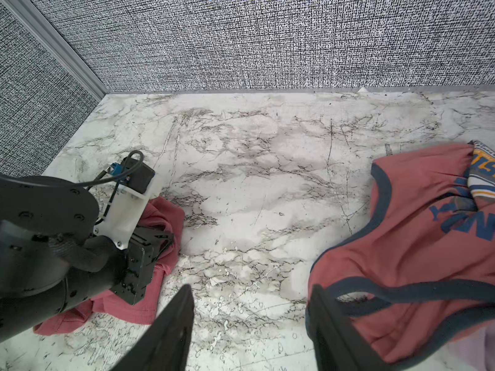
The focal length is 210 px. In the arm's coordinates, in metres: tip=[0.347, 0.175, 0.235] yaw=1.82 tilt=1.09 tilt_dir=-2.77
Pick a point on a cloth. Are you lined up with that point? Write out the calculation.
Cloth: pixel (449, 262)
Going straight down, the gripper lands at: (290, 319)
Gap right in the picture ≈ 0.168 m
Gap up in the picture ≈ 0.039 m
Picture right, in the arm's axes = (cos(yaw), sin(yaw)) = (cos(1.82), sin(1.82)) = (-0.247, 0.969)
Picture up, in the arm's axes = (-sin(yaw), cos(yaw)) = (-0.969, -0.247)
Move = gap right × picture right + gap up × picture up = 0.168 × (-0.247, 0.969) + 0.039 × (-0.969, -0.247) = (-0.079, 0.153) m
New position = tip + move = (0.347, 0.175) + (-0.079, 0.153) = (0.268, 0.328) m
Length of the move = √((-0.079)² + 0.153²) = 0.172 m
Lined up (within 0.02 m)? 0.172 ≥ 0.02, so no
